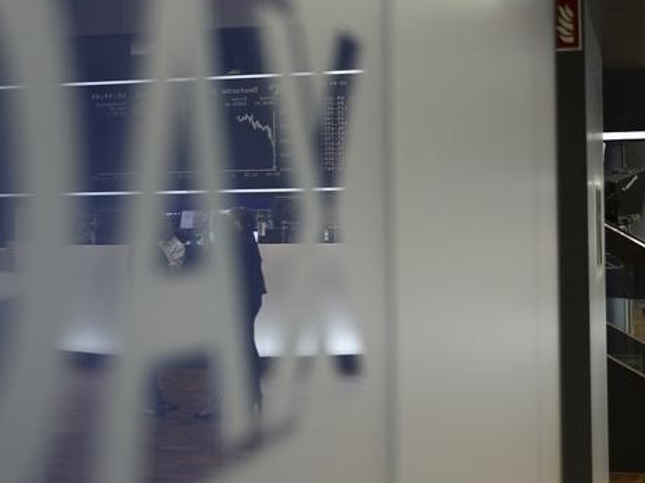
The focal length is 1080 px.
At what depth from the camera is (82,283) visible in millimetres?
339

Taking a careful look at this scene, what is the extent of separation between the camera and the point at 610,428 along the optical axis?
5.19 metres

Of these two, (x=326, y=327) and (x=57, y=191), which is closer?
(x=57, y=191)

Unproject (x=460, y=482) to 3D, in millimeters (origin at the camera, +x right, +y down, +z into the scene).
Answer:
(128, 224, 995)

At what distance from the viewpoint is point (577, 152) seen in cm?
268

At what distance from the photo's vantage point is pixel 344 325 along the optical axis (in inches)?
24.1

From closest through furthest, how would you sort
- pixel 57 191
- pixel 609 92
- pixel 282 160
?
pixel 57 191, pixel 282 160, pixel 609 92

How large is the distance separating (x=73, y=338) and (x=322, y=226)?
0.26 m

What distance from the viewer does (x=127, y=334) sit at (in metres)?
0.37

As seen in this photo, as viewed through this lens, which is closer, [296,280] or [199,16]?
[199,16]

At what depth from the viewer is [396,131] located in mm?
717

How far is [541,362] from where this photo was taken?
1.90 meters

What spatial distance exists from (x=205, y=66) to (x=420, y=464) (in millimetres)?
460

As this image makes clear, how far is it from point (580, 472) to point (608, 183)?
4714 millimetres

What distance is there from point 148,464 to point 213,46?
170 mm

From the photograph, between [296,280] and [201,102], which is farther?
[296,280]

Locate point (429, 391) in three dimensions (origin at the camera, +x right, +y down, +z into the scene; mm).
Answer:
(84, 117, 836)

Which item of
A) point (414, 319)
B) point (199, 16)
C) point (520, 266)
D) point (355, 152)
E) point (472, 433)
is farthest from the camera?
point (520, 266)

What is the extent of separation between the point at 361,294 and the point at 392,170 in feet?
0.34

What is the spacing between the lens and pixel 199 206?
423mm

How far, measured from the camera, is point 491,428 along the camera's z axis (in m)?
1.20

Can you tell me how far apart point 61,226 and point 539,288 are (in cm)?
168

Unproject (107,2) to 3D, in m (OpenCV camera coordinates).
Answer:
(-0.07, -0.08, 0.35)
